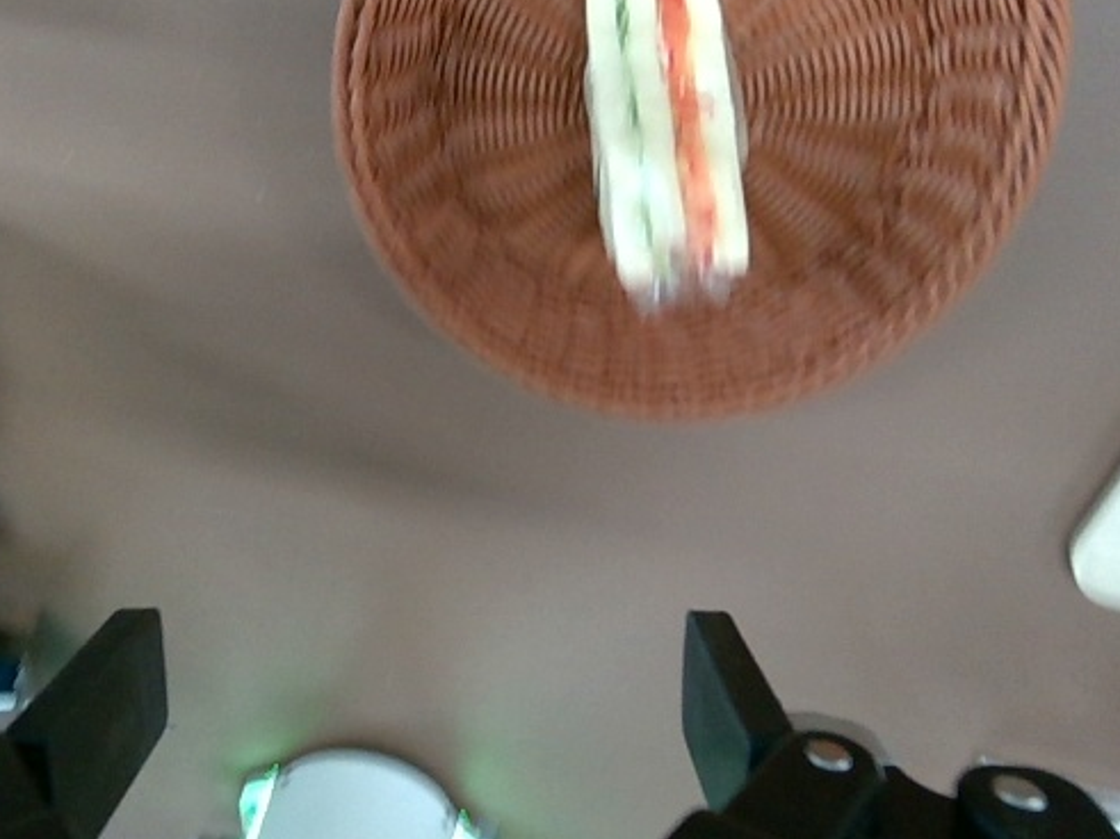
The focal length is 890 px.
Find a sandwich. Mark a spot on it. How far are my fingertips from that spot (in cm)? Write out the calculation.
Where the fingertips would meet: at (431, 623), depth ≈ 16.3 cm
Sandwich: at (664, 106), depth ≈ 32.7 cm
Ahead = object depth - fingertip depth = 32.7 - 16.3 = 16.4 cm
Right of the fingertips ≈ 7.4 cm
Down from the fingertips ≈ -13.9 cm
Straight-line distance = sqrt(ahead^2 + right^2 + down^2) = sqrt(16.4^2 + 7.4^2 + (-13.9)^2) = 22.7 cm
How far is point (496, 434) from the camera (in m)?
0.514
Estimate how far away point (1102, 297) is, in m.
0.435
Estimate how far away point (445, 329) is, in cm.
42.2
